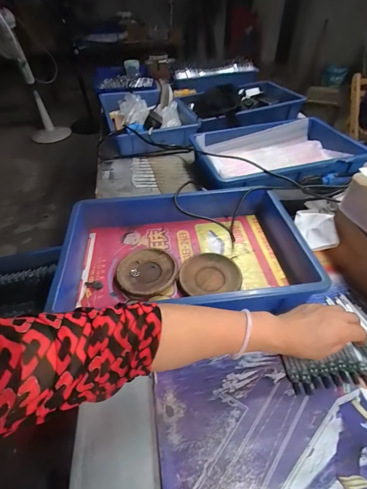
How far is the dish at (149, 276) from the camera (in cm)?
50.8
